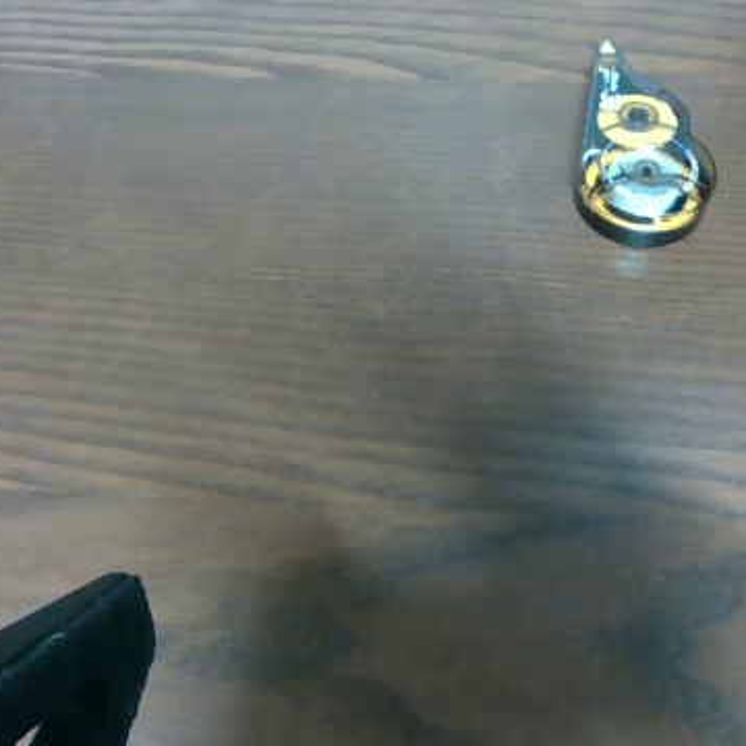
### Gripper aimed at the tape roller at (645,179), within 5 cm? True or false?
False

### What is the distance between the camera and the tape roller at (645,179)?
About 22.8 cm

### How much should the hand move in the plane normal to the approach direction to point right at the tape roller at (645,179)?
6.5 cm right, 3.1 cm up

